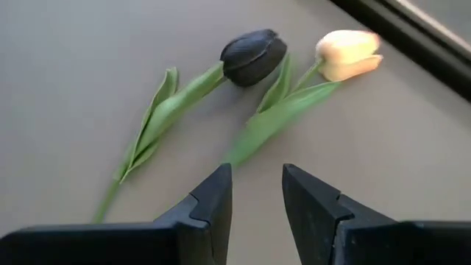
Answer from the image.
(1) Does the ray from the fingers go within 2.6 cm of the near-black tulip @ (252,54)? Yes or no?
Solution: No
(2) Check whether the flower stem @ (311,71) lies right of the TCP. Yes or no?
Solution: Yes
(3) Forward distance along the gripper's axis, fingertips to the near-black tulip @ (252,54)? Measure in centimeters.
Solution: 7.1
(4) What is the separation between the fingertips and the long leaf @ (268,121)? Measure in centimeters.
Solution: 6.0
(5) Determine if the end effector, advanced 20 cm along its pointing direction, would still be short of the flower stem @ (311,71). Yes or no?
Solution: No
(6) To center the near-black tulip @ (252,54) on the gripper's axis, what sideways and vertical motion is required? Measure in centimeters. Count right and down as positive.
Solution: -0.2, -4.8
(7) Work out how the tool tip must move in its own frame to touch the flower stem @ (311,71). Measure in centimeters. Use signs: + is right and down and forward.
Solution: 4.2, -3.6, 8.6
